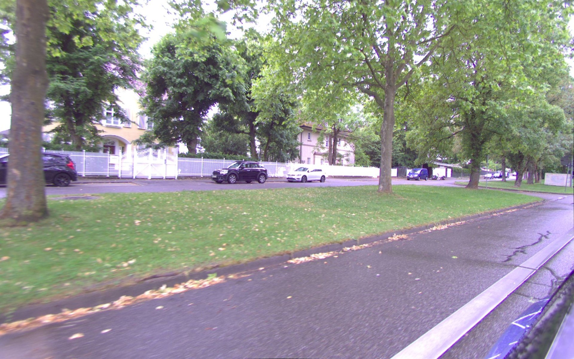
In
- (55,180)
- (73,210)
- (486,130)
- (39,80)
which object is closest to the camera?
(39,80)

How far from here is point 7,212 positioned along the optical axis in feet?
17.9

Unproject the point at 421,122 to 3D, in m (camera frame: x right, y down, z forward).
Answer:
(10.43, -3.85, 22.29)

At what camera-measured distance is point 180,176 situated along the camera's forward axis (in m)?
22.8

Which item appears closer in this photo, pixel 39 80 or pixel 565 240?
pixel 39 80

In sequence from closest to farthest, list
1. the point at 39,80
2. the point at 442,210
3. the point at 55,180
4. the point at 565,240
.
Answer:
the point at 39,80 → the point at 565,240 → the point at 442,210 → the point at 55,180

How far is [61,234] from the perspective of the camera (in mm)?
5206

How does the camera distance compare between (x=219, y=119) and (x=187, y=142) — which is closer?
(x=187, y=142)

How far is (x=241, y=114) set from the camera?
30.3 m

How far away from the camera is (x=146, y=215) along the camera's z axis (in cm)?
688

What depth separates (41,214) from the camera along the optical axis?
5.74 meters

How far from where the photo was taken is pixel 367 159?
39.7 metres

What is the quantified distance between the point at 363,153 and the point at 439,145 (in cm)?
1376

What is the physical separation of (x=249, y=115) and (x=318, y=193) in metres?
16.2

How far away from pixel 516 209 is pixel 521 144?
12901 millimetres

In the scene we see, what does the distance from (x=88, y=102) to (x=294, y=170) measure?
1575 cm

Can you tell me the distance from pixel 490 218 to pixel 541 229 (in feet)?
7.45

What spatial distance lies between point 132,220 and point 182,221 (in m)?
1.03

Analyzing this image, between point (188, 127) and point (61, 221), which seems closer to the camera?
point (61, 221)

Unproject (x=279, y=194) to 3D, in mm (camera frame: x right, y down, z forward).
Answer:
(-145, 760, 12584)

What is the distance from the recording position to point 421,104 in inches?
802

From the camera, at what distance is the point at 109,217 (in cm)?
648

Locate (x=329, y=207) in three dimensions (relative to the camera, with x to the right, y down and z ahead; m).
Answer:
(1.59, 1.04, 10.32)
